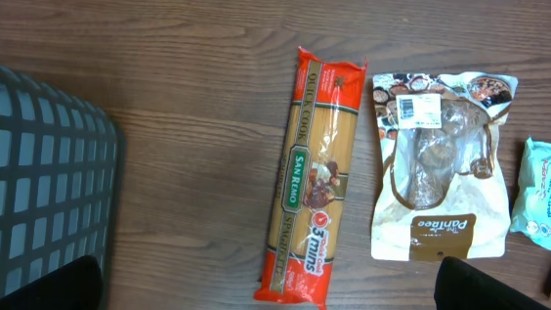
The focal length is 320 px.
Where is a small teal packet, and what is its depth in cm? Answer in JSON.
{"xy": [543, 210], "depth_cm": 35.7}
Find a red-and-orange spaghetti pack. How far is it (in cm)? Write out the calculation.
Pixel: (312, 187)
Endpoints: (290, 302), (334, 62)
Span in the image = √((334 − 290)² + (302 − 62)²) = 244 px
Physical span ≈ 28.6 cm
Depth = focal length × physical span / span in the image = 320 × 28.6 / 244 = 37.5 cm
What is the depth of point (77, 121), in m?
0.30
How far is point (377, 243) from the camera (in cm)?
39.7
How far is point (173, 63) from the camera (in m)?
0.42
